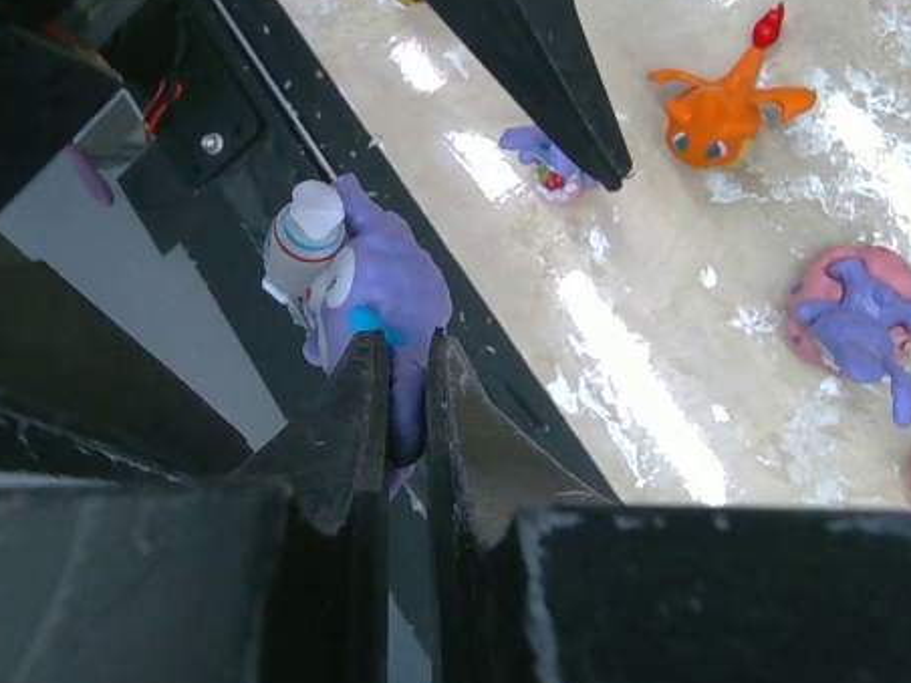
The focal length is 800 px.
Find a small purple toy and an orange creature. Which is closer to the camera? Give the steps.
Small purple toy: at (559, 180), depth: about 40.9 cm
Orange creature: at (716, 117), depth: about 34.8 cm
Comparison: 34.8 < 40.9
Closer to the camera: orange creature
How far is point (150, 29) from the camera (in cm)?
49.1
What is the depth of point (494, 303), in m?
0.45
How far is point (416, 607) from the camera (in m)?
0.47
